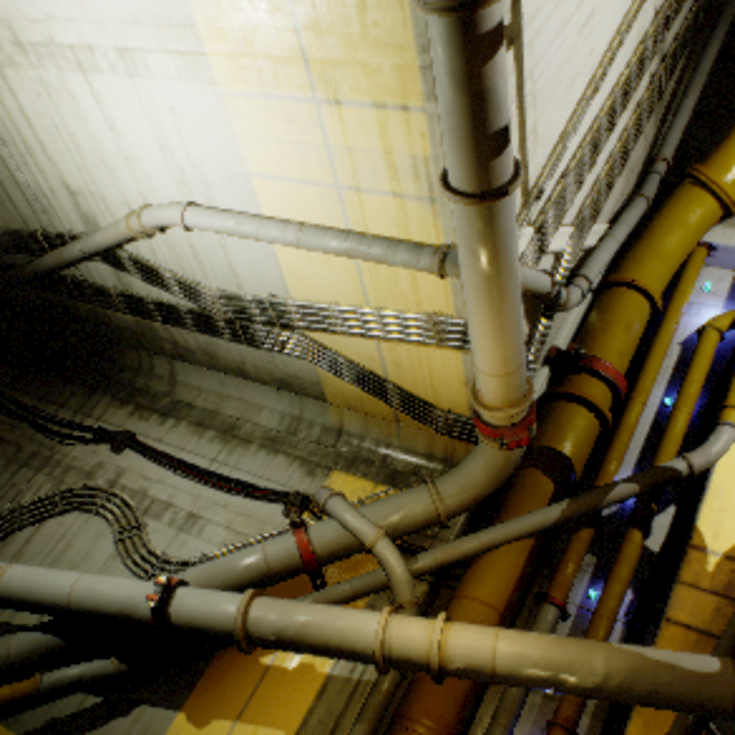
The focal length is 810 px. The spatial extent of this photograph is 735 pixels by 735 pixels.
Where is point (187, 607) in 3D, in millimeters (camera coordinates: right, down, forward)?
(-1844, 2462, 7984)

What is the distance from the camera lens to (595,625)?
8.37m

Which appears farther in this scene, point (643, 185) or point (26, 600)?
point (643, 185)

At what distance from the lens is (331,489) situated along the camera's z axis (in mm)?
9325

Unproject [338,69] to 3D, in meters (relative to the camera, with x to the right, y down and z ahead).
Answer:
(-0.25, -2.41, 6.76)

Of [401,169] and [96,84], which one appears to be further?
[96,84]

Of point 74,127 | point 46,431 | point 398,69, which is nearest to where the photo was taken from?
point 398,69

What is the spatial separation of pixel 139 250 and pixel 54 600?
14.3 ft

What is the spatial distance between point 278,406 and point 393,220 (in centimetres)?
425

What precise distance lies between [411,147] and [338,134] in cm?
72

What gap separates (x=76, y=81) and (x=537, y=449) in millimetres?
6510

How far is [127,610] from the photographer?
8.16m

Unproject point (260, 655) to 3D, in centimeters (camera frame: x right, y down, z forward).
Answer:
(-121, 325, 878)

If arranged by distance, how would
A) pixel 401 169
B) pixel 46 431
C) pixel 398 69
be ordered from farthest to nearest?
pixel 46 431 > pixel 401 169 > pixel 398 69

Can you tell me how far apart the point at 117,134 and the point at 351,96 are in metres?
3.14

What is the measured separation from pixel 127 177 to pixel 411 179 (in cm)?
371

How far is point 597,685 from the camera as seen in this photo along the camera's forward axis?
6809 millimetres

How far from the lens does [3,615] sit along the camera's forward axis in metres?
9.79

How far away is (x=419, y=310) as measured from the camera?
845 centimetres

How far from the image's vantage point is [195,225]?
344 inches

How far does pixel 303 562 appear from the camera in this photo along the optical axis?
8.73 meters

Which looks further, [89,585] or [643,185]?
[643,185]

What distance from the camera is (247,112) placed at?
758cm
